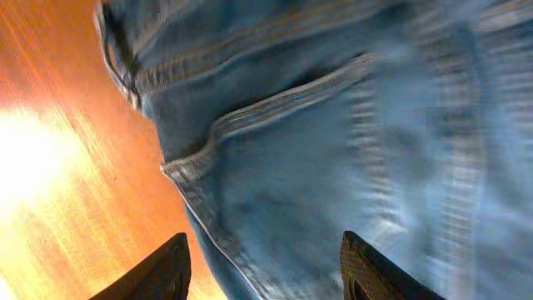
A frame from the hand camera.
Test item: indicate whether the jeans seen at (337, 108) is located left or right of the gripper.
right
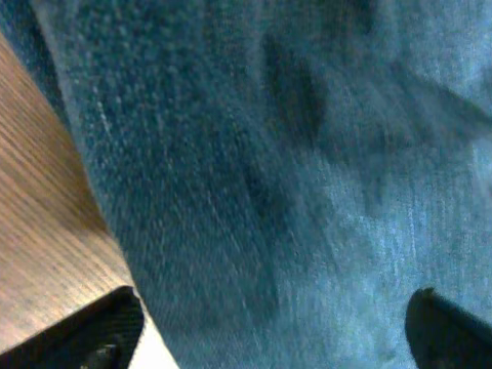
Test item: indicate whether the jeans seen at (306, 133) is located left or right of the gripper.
right
